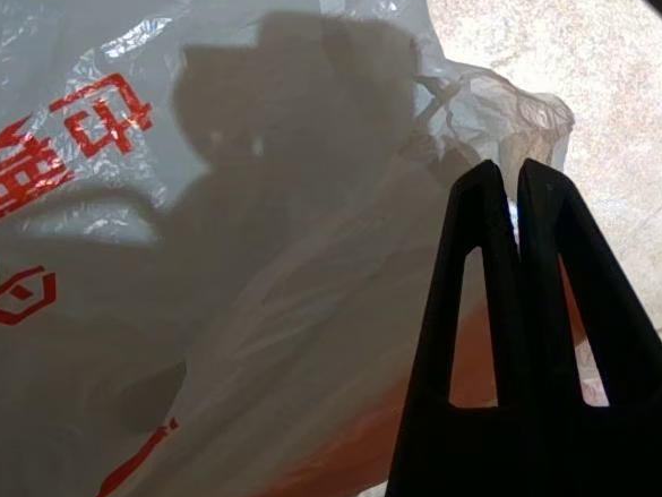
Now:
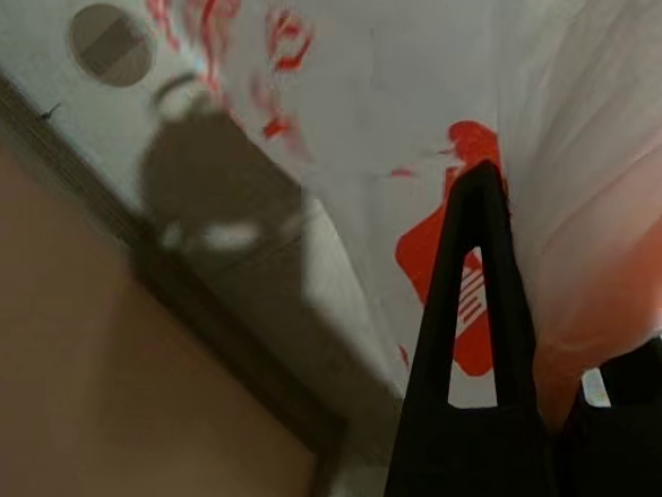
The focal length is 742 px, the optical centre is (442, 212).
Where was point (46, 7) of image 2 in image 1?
out of view
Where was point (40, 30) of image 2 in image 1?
out of view
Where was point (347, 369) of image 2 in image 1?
out of view
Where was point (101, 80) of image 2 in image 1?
out of view
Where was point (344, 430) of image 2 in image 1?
out of view
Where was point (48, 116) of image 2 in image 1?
out of view
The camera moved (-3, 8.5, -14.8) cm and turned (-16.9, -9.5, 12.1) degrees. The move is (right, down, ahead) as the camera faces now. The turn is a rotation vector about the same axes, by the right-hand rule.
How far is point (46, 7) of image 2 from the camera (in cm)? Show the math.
In image 1: out of view, so can't triangulate
Estimated depth ≈ 51.7 cm
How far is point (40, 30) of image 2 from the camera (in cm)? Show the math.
In image 1: out of view, so can't triangulate
Estimated depth ≈ 52.3 cm
